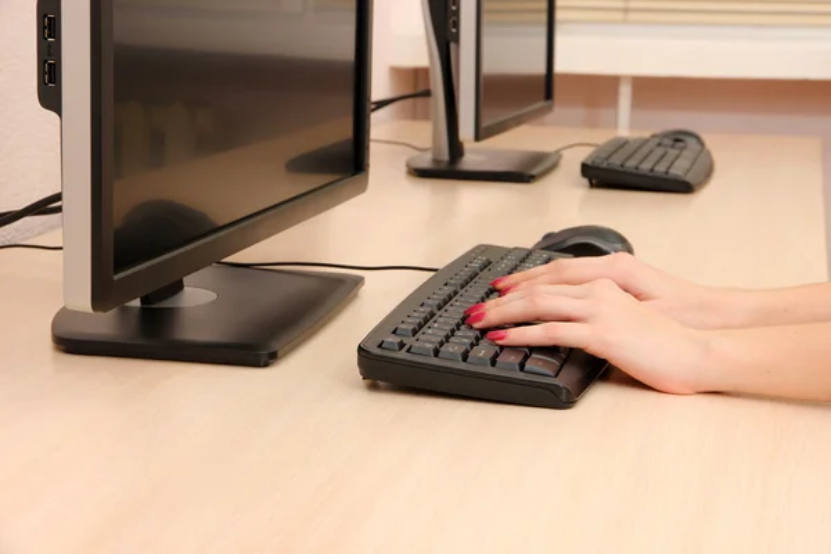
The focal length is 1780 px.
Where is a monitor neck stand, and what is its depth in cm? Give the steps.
Pixel: (212, 319)
Edges: (54, 341), (359, 288)
Apparent size = √((359 − 54)² + (341 − 288)²) = 310 px
Physical size ≈ 24.5 cm
Depth = focal length × physical size ÷ apparent size = 1780 × 24.5 ÷ 310 = 140.7 cm
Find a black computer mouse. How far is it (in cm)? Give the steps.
Pixel: (585, 241)
Edges: (533, 245), (630, 243)
Apparent size = √((630 − 533)² + (245 − 243)²) = 97 px
Physical size ≈ 8.8 cm
Depth = focal length × physical size ÷ apparent size = 1780 × 8.8 ÷ 97 = 161.5 cm
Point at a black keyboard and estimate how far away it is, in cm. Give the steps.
Pixel: (463, 348)
Edges: (380, 323), (604, 367)
Apparent size = √((604 − 380)² + (367 − 323)²) = 228 px
Physical size ≈ 16.8 cm
Depth = focal length × physical size ÷ apparent size = 1780 × 16.8 ÷ 228 = 131.2 cm
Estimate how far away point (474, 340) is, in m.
1.334
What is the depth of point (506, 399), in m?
1.288
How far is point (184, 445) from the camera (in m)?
1.198
